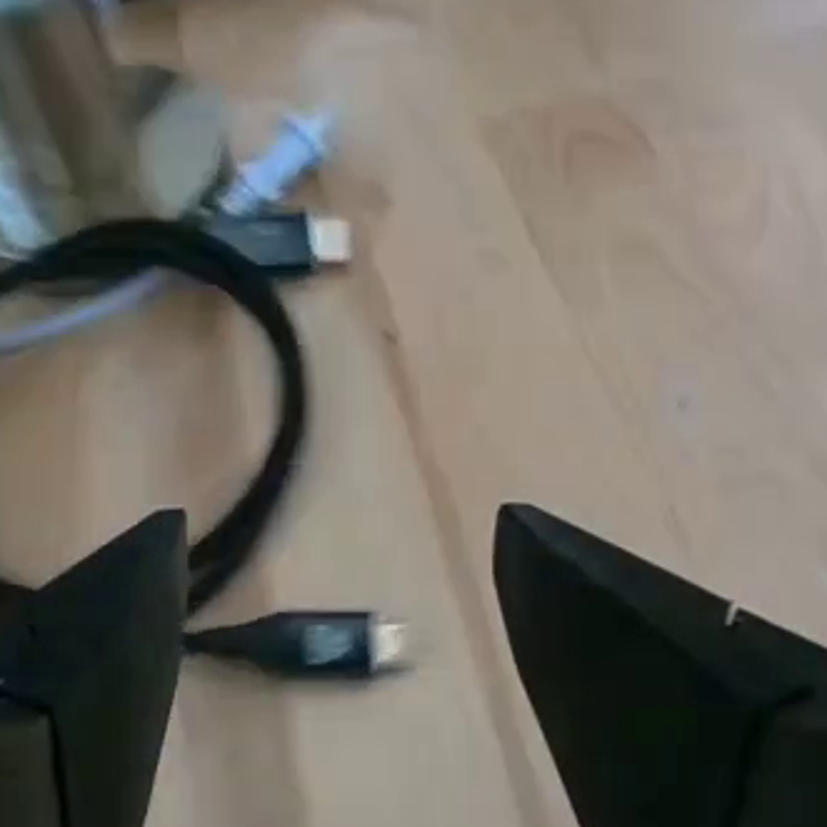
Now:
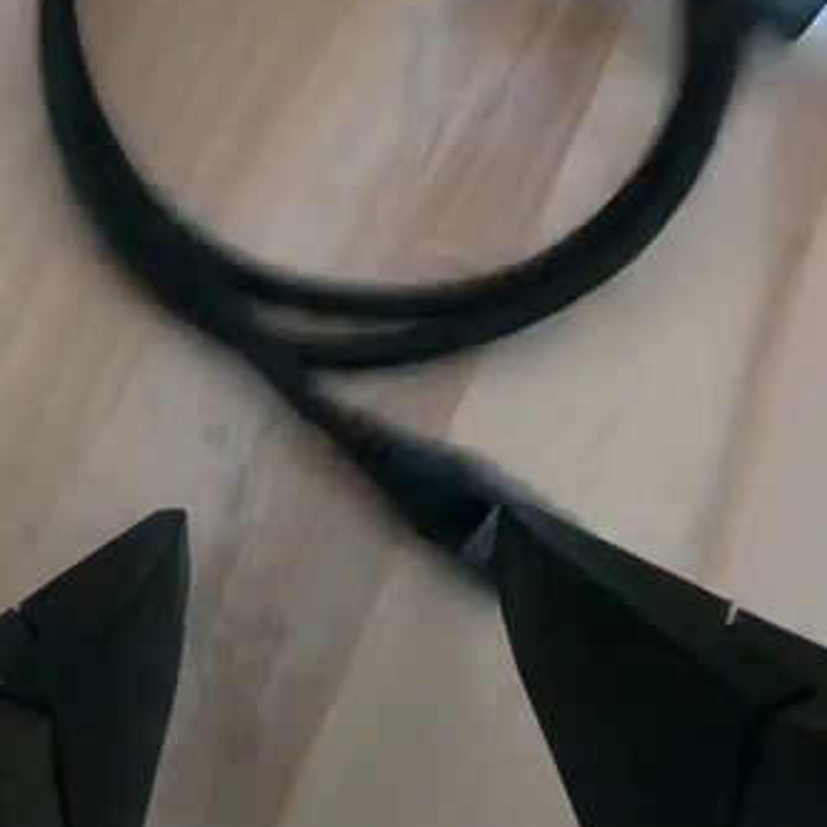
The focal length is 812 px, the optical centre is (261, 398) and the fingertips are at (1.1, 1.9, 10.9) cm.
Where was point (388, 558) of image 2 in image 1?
[280, 701]
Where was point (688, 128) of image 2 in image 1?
[285, 343]
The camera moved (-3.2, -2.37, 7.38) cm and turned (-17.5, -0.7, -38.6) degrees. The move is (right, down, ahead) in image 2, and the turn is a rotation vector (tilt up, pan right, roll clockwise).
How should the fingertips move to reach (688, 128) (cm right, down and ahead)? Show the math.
In image 1: (285, 343)
Lens distortion: small
With the camera's turn undone = (285, 343) rotated by (17.5, 0.7, 38.6) degrees = (412, 133)
Disparity in x = 412 - 688 = -276 px
Pixels from centre = 412 - 261 = 151 px
Depth = (focal length · move right - pixels from centre · move ahead) / disparity = (812 · (-3.2) - 151 · 7.38) / (-276) = (-2598.4 - 1114.38) / (-276) = -3712.78 / (-276) = 13.5 cm
Right of the camera = (x - centre x) · depth / focal length = (688 - 261) · 13.5 / 812 = 7.1 cm
Down from the camera = (y - centre y) · depth / focal length = (128 - 398) · 13.5 / 812 = -4.5 cm
From the fingertips = (right, down, depth) - fingertips = (7.1, -4.5, 13.5) - (1.1, 1.9, 10.9) = (6.0, -6.4, 2.6) cm
Between the fingers? no
